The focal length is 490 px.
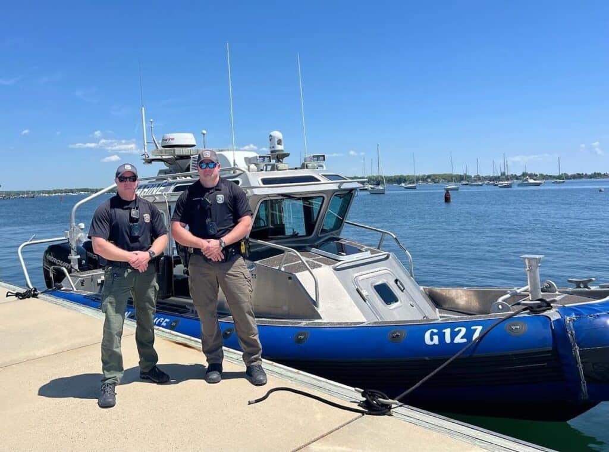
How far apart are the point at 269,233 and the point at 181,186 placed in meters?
1.40

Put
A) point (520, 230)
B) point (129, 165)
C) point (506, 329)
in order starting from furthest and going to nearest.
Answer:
point (520, 230) > point (506, 329) > point (129, 165)

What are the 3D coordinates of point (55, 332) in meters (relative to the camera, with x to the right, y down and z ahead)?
(-2.68, 1.15, 5.32)

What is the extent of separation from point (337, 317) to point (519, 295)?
7.69ft

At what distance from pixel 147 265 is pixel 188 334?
240 centimetres

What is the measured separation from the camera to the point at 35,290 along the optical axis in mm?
7547

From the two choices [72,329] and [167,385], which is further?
[72,329]

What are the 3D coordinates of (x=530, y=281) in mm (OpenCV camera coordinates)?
(2133, 528, 4664)

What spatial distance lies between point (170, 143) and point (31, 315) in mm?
3406

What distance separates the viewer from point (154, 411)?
10.8 ft

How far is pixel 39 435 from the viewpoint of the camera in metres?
2.99

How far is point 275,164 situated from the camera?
6.54 m

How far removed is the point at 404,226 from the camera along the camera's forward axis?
3097 centimetres

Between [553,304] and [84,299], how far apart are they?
6.29 meters

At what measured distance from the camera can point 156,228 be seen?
373cm

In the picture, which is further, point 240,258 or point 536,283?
point 536,283

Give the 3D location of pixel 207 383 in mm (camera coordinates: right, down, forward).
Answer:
(-749, 1210, 3803)

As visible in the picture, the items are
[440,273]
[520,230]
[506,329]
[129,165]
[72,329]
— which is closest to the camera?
[129,165]

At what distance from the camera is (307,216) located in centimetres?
638

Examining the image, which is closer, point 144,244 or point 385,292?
point 144,244

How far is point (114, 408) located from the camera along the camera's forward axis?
3361 mm

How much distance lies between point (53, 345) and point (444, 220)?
3191 cm

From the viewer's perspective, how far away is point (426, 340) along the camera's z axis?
15.0 feet
